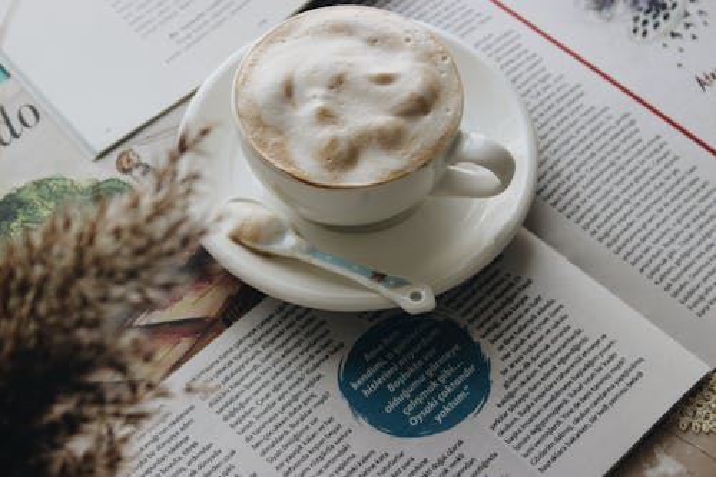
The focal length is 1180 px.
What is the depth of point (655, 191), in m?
0.543
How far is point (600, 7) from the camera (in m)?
0.600
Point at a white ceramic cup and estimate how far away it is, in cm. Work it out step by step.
Pixel: (388, 192)
Edges: (265, 186), (511, 175)
Span in the image = sqrt((511 - 265)**2 + (186 - 175)**2) = 246 px
Actual span ~ 10.0 cm
Depth = focal length * actual span / span in the image = 1180 * 10.0 / 246 = 48.0 cm
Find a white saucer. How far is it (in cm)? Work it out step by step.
Pixel: (387, 249)
Edges: (201, 204), (533, 189)
Span in the image = sqrt((533 - 201)**2 + (204 - 189)**2) = 332 px
Actual span ~ 14.3 cm
Depth = focal length * actual span / span in the image = 1180 * 14.3 / 332 = 50.8 cm
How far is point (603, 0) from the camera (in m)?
0.602
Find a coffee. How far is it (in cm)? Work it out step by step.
Pixel: (347, 98)
Edges: (235, 98), (461, 95)
Span in the image = sqrt((461 - 235)**2 + (98 - 95)**2) = 226 px
Actual span ~ 9.1 cm
Depth = focal length * actual span / span in the image = 1180 * 9.1 / 226 = 47.5 cm
